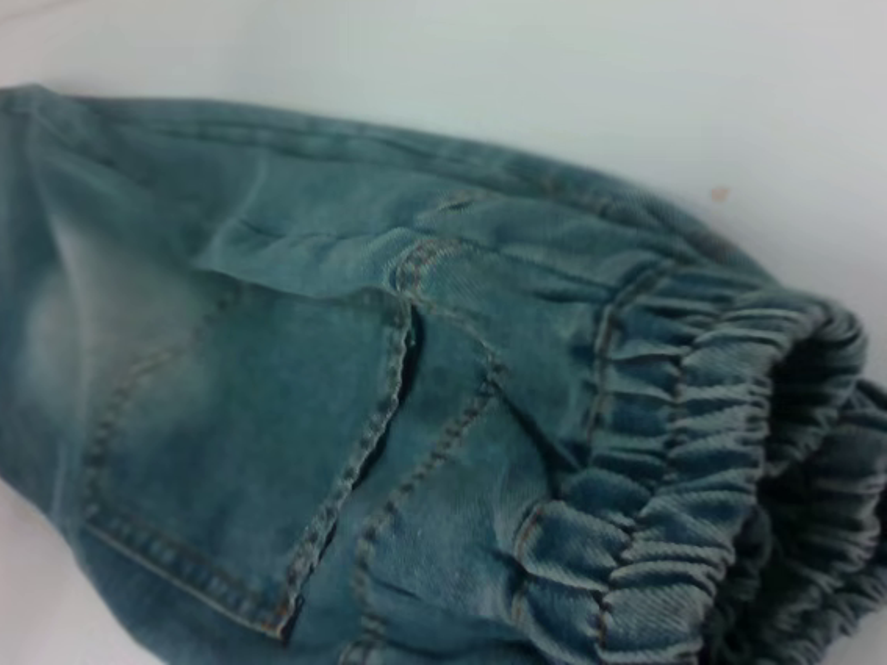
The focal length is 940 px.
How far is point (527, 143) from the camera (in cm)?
32.8
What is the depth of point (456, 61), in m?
0.360
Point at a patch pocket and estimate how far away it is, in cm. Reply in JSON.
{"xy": [238, 434], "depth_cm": 33.8}
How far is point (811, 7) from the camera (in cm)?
28.2
